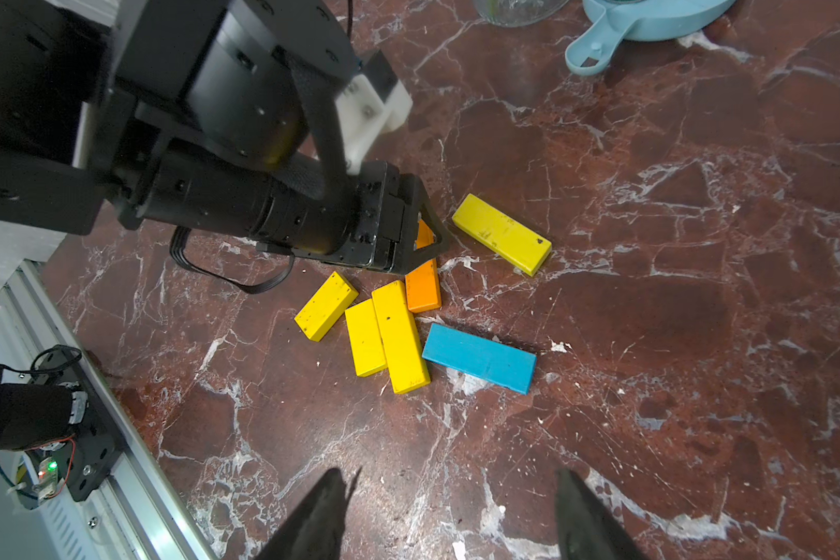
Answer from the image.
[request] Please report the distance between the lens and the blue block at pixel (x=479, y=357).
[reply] approximately 281 mm
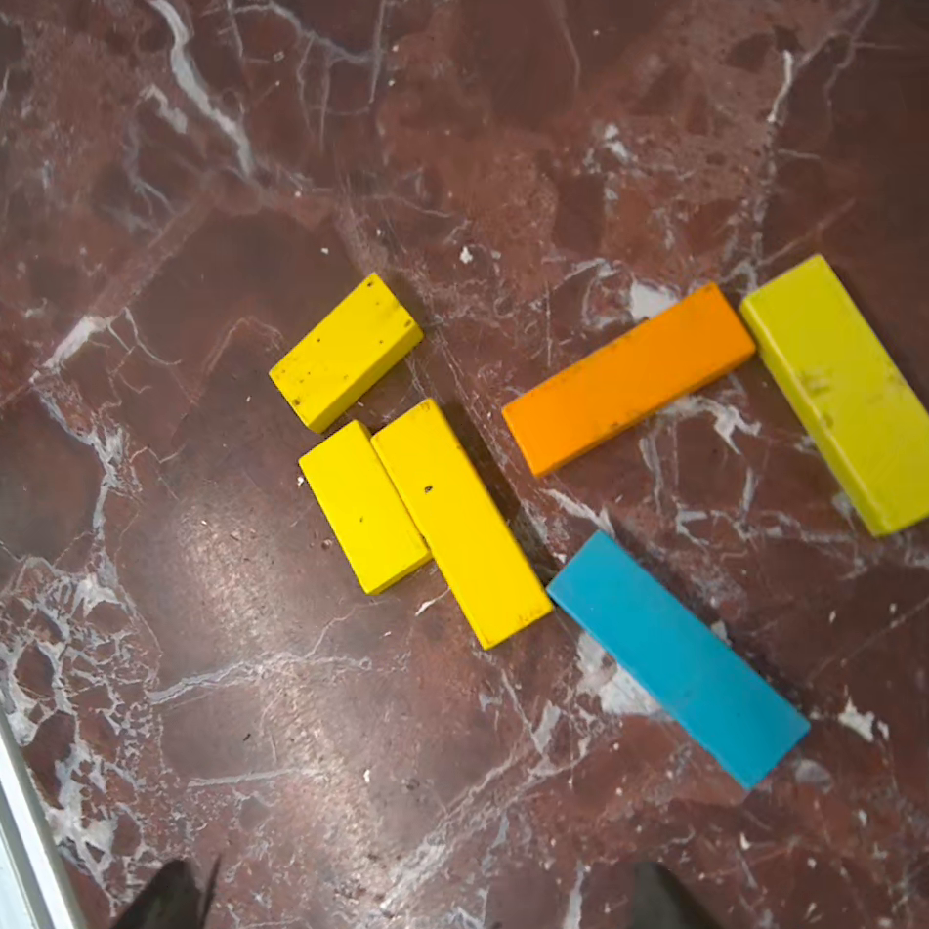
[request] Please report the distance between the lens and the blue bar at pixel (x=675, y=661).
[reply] approximately 228 mm
